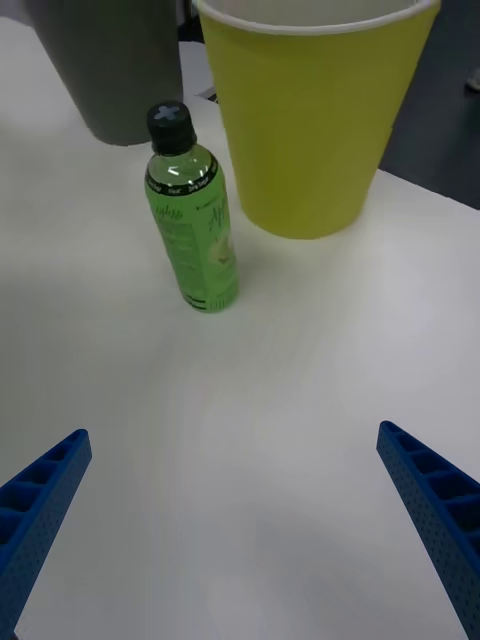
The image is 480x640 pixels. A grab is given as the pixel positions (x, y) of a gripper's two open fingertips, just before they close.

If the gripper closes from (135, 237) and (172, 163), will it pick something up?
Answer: No

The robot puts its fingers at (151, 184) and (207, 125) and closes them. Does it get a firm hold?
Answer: Yes

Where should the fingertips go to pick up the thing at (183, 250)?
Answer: [[140, 178], [222, 138]]

